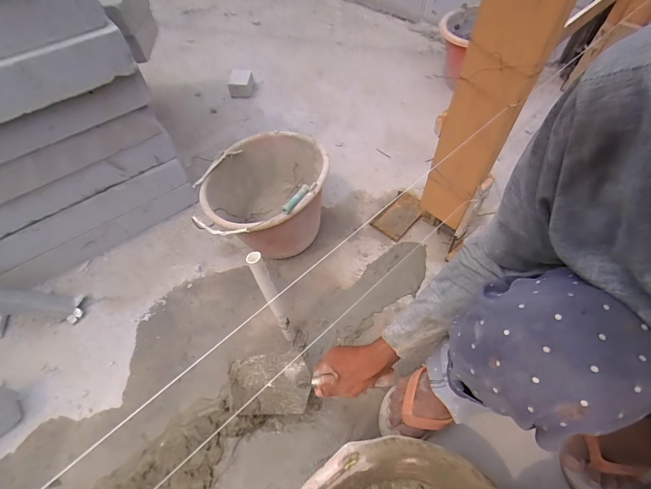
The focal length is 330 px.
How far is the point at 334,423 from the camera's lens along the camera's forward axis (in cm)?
62.8

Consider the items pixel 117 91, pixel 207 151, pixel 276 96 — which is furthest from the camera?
pixel 276 96

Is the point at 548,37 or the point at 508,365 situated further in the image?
the point at 548,37

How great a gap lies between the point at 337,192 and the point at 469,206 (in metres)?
0.39

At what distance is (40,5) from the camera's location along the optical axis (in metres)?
0.49

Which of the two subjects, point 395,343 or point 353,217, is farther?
point 353,217

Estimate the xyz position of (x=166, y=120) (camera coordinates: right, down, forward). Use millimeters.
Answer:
(-600, -468, 1240)

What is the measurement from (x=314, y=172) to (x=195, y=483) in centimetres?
67.2

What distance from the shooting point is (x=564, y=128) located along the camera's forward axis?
21.5 cm

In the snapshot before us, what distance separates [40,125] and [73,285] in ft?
1.35

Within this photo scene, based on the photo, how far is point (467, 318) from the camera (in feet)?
0.91

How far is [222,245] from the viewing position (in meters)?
0.86

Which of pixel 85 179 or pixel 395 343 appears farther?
pixel 85 179

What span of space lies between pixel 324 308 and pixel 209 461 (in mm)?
359

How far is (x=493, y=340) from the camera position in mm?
237

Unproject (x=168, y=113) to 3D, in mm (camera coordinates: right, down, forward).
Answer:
(-591, -490, 1239)

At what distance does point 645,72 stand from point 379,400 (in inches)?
24.00

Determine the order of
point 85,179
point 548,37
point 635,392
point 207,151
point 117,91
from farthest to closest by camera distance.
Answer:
1. point 207,151
2. point 85,179
3. point 117,91
4. point 548,37
5. point 635,392

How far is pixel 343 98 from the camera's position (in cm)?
114.9

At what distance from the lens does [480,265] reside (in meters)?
0.41

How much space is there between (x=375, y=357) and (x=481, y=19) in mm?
490

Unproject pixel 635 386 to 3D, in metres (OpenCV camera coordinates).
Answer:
(0.187, 0.086, 0.199)

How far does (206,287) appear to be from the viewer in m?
0.81
